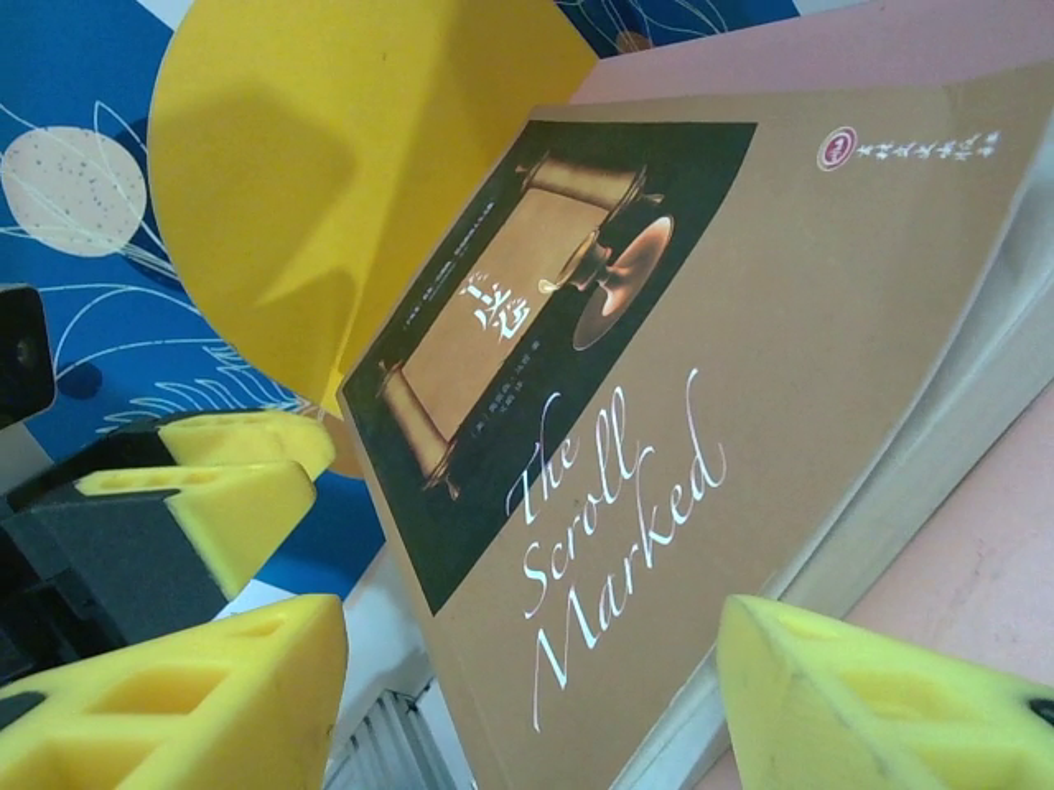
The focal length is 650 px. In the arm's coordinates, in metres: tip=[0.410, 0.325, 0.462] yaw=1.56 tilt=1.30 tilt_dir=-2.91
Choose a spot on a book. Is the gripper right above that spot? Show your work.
Book: pixel (664, 267)
Going straight down, the gripper lands at: (662, 686)
Error right in the picture ≈ 0.020 m
Error up in the picture ≈ 0.095 m
Picture right, in the arm's axes = (cos(yaw), sin(yaw)) = (cos(1.56), sin(1.56)) = (0.011, 1.000)
Picture up, in the arm's axes = (-sin(yaw), cos(yaw)) = (-1.000, 0.011)
Move = error right × picture right + error up × picture up = 0.020 × (0.011, 1.000) + 0.095 × (-1.000, 0.011) = (-0.095, 0.021) m
New position = tip + move = (0.410, 0.325) + (-0.095, 0.021) = (0.315, 0.346) m
Distance to move = √((-0.095)² + 0.021²) = 0.097 m
Lined up (within 0.02 m)? 0.097 ≥ 0.02, so no
